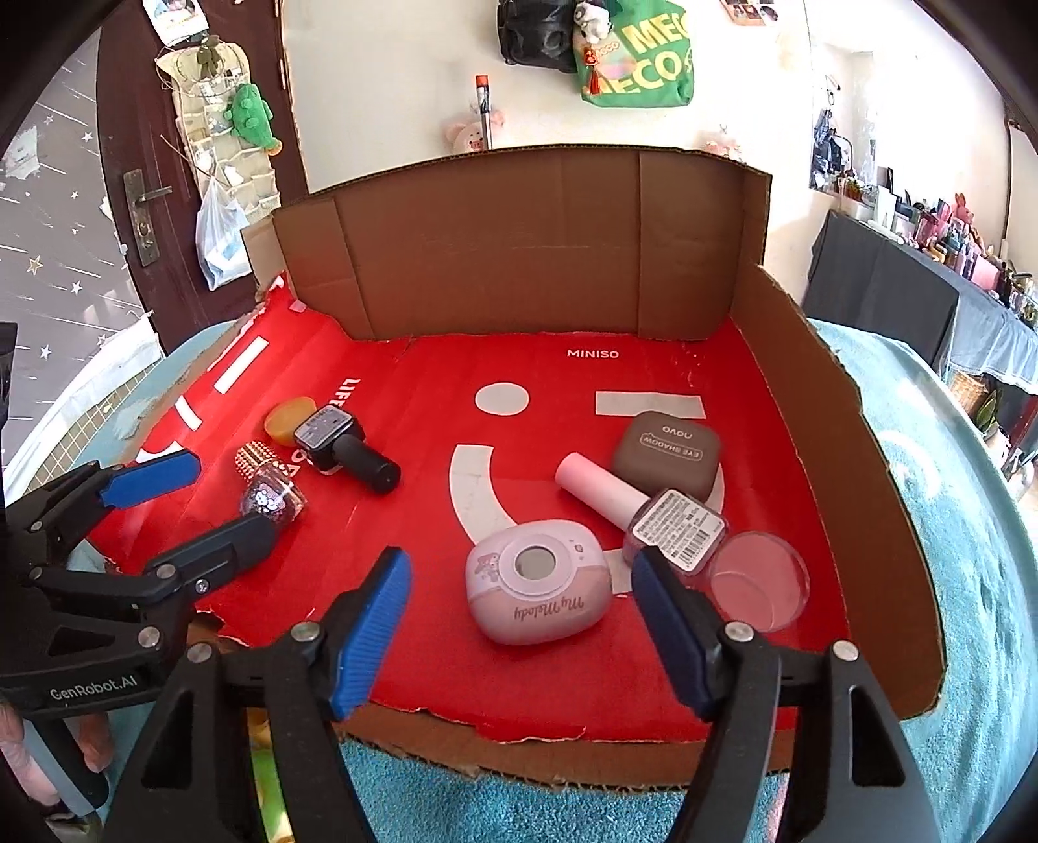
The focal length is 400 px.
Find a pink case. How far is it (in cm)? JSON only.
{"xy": [513, 610], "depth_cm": 12.2}
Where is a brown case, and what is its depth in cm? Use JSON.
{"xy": [665, 452], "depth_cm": 16.9}
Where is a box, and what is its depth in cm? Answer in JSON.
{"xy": [647, 244], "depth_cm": 21.9}
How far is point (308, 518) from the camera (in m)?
0.180
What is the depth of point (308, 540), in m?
0.171
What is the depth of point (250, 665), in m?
0.062
